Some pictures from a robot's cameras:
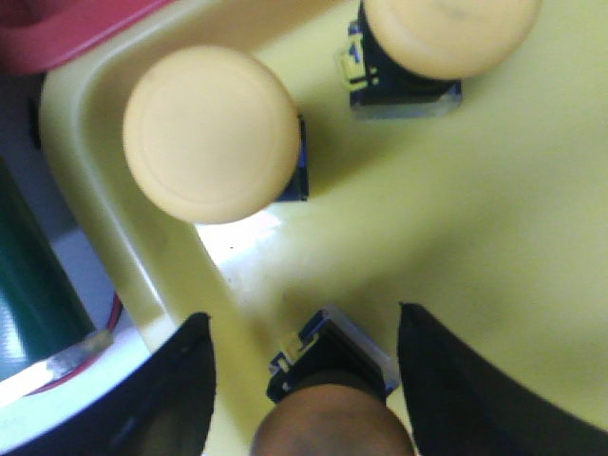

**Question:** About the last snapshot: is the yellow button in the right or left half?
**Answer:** Left.

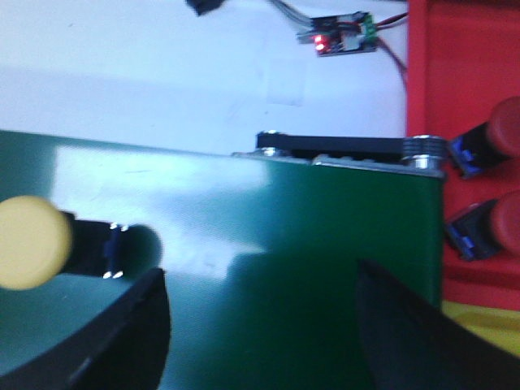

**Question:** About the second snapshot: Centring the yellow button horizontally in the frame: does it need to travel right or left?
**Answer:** Right.

